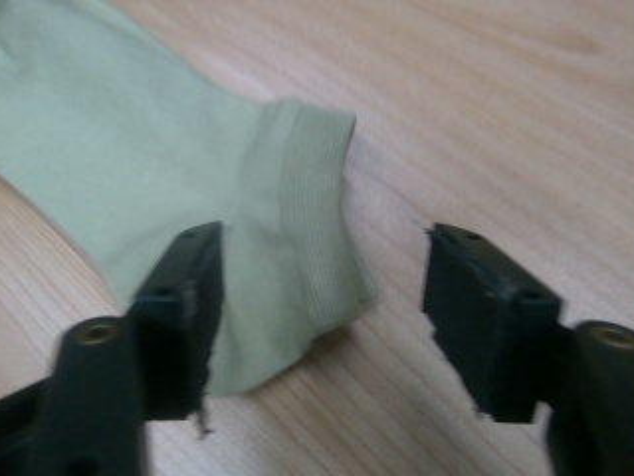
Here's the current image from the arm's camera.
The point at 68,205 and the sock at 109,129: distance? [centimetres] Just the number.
3.1
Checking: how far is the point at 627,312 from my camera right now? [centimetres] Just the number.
14.1
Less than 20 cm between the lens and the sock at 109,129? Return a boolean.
true
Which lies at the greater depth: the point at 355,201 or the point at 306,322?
point at 355,201
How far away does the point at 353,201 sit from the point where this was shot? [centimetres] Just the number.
15.0
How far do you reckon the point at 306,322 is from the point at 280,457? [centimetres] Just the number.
4.9
